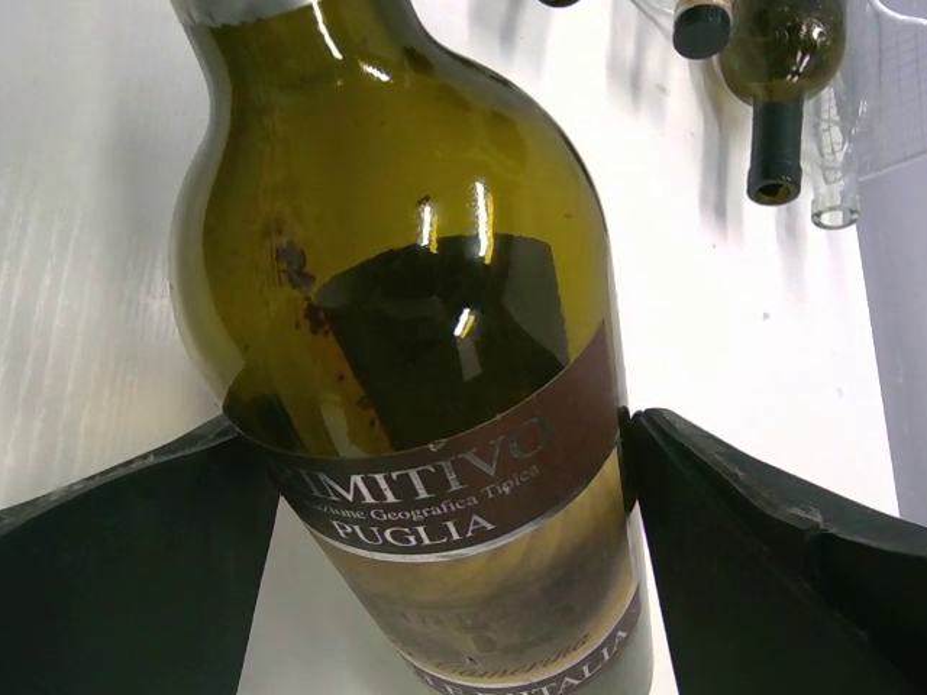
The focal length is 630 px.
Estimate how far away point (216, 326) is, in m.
0.095
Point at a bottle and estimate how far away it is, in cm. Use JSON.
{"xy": [394, 290], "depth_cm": 8.7}
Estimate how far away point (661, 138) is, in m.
0.385
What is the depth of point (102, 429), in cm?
18.2
